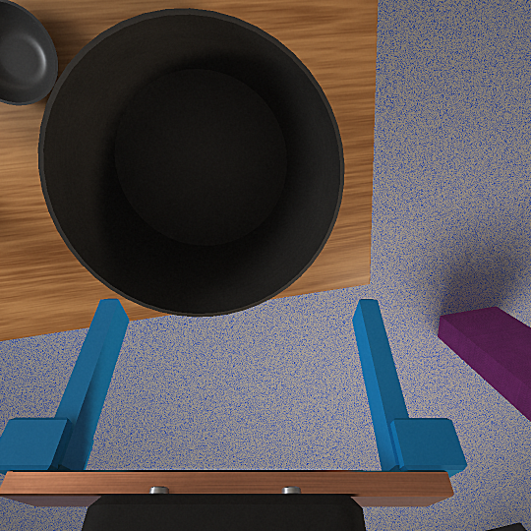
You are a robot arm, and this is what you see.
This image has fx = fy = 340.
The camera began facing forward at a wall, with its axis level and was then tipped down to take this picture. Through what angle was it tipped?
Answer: About 67 degrees
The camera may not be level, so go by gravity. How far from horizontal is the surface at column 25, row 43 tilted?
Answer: About 0 degrees
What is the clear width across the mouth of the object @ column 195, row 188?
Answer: About 245 mm
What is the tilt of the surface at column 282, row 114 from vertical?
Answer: About 5 degrees
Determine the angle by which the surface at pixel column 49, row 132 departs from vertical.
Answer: About 2 degrees
